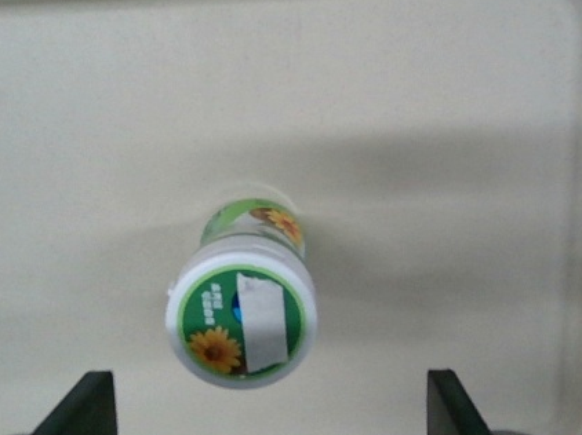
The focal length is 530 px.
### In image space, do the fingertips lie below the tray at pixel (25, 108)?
Yes.

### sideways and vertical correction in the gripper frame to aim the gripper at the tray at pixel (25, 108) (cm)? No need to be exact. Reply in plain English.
Aligning the claw with the tray at pixel (25, 108) in the tool frame takes 12 centimeters to the left and 8 centimeters up.

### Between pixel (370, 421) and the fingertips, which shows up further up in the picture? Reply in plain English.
The fingertips are further up in the picture.

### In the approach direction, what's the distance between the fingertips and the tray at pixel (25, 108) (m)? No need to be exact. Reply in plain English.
The gripper's remaining advance to be level with the tray at pixel (25, 108) is 0.10 meters.

